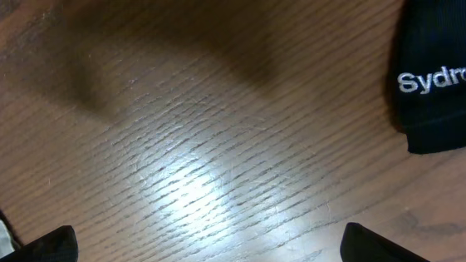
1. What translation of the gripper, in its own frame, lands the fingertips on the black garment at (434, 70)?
104 millimetres right, 53 millimetres up, 55 millimetres forward
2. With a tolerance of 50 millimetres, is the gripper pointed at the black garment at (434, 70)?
nope
